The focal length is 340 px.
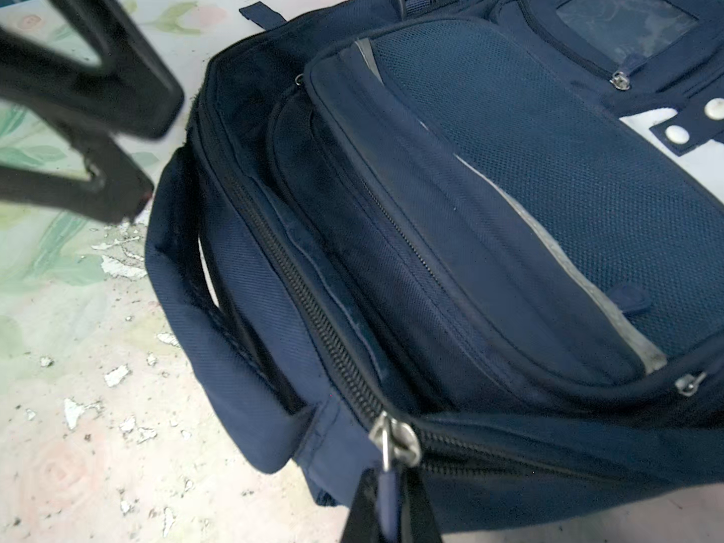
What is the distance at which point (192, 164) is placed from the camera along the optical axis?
177 millimetres

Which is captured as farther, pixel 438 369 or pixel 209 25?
pixel 209 25

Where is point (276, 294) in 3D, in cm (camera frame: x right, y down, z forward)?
(-3.1, 0.9, 12.9)

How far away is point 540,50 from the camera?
222mm

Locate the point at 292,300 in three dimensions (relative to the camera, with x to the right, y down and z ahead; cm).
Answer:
(-2.5, 1.0, 12.5)

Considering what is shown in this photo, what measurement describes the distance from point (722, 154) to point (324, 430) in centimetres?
24.2

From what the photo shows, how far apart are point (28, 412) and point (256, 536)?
13.7 centimetres

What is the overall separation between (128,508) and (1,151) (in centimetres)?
26.9

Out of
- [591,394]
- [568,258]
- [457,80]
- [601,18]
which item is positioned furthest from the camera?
[601,18]

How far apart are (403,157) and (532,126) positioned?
75 millimetres

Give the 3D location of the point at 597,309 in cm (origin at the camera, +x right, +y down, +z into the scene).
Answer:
(9.0, 1.4, 12.3)

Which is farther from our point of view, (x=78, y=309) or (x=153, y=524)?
(x=78, y=309)

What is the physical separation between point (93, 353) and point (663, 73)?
37.4 centimetres

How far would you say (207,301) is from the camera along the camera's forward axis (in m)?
0.141

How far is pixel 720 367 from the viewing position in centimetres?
11.5

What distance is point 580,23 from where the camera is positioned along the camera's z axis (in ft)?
0.762

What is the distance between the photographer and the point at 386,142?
0.543 feet

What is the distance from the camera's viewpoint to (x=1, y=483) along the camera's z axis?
172mm

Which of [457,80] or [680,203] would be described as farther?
[457,80]

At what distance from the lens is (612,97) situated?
19.6 cm

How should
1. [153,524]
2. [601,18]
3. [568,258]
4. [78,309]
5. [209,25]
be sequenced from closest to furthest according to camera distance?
1. [568,258]
2. [153,524]
3. [78,309]
4. [601,18]
5. [209,25]

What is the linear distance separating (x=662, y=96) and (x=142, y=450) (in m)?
0.344

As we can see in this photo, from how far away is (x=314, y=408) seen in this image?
11.4 cm
